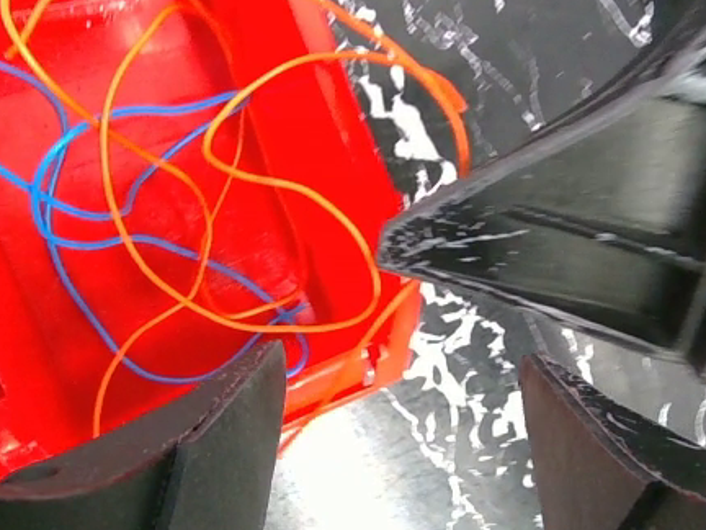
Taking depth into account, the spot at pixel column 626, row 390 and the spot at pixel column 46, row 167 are 27.6 cm apart.
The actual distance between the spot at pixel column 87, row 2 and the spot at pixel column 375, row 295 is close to 14.7 cm.
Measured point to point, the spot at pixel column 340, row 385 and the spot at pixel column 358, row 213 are 6.4 cm apart.
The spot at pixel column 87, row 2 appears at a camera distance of 23.6 cm.
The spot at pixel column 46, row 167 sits 23.0 cm from the camera.
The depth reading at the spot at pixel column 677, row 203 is 13.8 cm.
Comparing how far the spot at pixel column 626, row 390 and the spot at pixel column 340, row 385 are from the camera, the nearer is the spot at pixel column 340, row 385.
